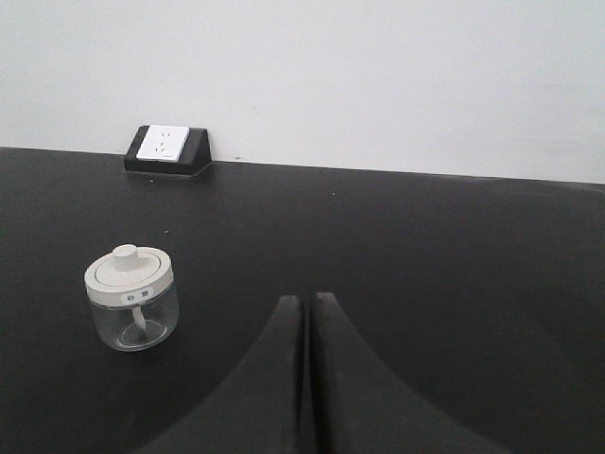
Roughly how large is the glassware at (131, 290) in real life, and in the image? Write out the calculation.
Actual size: about 10.6 cm
Edge pixels: (121, 246), (146, 349)
Size in pixels = sqrt((146 - 121)^2 + (349 - 246)^2) = 106 px
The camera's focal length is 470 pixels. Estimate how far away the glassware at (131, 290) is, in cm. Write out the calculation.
Distance = focal length * actual size / size in pixels = 470 * 10.6 / 106 = 47.0 cm
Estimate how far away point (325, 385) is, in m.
0.086
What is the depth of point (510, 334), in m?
0.482
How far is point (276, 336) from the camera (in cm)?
9.5
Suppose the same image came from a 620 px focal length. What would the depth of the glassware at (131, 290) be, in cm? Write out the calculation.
Distance = focal length * actual size / size in pixels = 620 * 10.6 / 106 = 62.0 cm
